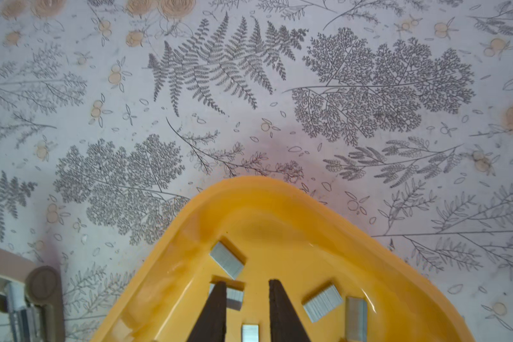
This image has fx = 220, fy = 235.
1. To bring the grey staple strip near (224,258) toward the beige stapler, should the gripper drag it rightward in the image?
No.
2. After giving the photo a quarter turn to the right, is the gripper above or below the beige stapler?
Below.
